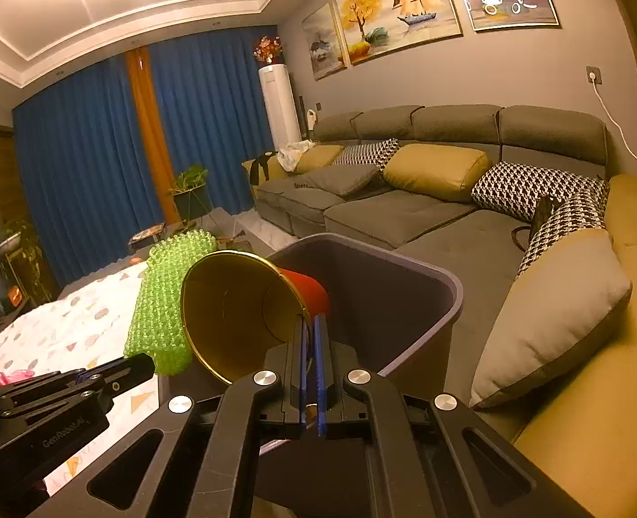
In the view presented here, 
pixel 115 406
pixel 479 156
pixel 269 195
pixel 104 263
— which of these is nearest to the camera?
pixel 115 406

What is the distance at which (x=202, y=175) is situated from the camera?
1371 millimetres

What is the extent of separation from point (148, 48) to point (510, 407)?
158.79 inches

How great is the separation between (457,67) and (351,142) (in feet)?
3.953

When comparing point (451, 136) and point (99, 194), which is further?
point (99, 194)

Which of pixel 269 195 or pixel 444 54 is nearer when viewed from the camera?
pixel 444 54

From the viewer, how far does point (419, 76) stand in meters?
1.634

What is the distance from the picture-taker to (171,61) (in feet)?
7.650

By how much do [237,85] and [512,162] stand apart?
311.3cm

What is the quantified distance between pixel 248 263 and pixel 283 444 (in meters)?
0.096

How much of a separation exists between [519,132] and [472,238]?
772 mm

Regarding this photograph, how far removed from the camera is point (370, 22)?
1676mm

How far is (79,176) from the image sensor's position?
218.6 centimetres

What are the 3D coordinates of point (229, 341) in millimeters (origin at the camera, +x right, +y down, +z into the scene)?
(-51, 48, 150)

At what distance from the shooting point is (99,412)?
8.0 cm

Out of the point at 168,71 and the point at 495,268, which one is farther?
the point at 168,71

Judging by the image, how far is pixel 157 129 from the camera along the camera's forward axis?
2549 millimetres

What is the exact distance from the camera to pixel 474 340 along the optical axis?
510 mm

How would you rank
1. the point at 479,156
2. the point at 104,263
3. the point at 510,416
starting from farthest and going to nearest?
1. the point at 104,263
2. the point at 479,156
3. the point at 510,416

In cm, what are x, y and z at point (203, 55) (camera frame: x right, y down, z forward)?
(-138.0, -248.9, 249.5)

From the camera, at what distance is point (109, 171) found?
2.388 meters

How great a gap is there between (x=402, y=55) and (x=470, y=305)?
6.574 feet

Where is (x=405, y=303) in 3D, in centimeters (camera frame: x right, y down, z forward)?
(8.1, 4.2, 24.7)
